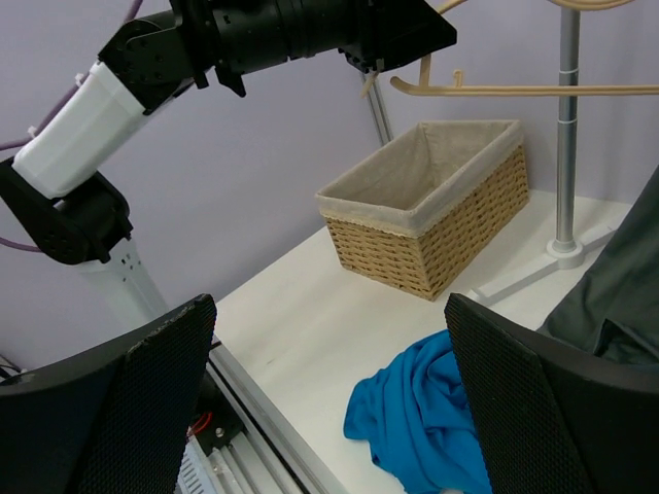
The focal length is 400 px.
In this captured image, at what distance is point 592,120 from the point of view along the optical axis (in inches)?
27.57

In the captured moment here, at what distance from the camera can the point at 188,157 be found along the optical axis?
85.2 cm

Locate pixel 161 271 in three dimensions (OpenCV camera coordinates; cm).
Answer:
(-38.0, 4.3, 88.6)

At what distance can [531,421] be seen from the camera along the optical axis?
0.283 ft

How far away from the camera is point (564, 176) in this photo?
58.1 cm

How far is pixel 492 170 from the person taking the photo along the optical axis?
2.375 feet

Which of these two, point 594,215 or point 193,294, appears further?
point 193,294

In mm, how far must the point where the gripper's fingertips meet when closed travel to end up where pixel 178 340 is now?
55

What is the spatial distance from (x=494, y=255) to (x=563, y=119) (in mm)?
282

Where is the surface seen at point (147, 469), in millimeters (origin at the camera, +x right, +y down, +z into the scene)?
(-45, 53, 96)

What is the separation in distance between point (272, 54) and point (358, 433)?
0.458 metres

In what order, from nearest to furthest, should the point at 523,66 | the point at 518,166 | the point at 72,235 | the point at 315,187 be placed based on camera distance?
the point at 72,235 < the point at 523,66 < the point at 518,166 < the point at 315,187

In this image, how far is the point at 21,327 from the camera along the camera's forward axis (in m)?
0.761

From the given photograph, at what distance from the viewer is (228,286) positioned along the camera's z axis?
99.1 cm

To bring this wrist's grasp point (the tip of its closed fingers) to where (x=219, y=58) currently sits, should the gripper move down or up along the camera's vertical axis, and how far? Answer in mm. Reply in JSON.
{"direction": "up", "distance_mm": 168}

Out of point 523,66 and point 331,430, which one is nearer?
point 331,430

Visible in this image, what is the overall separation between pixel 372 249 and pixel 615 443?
692 mm

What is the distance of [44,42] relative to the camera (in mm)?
665

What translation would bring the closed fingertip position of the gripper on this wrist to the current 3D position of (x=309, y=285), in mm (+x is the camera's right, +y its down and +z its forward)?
(-50, 54, 719)

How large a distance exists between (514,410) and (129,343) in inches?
3.71

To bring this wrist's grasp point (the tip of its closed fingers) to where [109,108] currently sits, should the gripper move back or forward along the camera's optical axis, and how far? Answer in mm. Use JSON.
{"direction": "forward", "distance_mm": 199}

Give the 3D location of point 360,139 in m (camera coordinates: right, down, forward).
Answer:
(0.074, -0.304, 1.096)

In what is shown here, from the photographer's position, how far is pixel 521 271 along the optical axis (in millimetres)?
666

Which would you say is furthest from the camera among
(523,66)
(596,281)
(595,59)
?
(523,66)

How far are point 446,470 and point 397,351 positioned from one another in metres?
0.239

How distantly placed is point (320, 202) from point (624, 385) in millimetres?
731

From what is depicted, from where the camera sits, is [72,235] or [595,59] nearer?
[72,235]
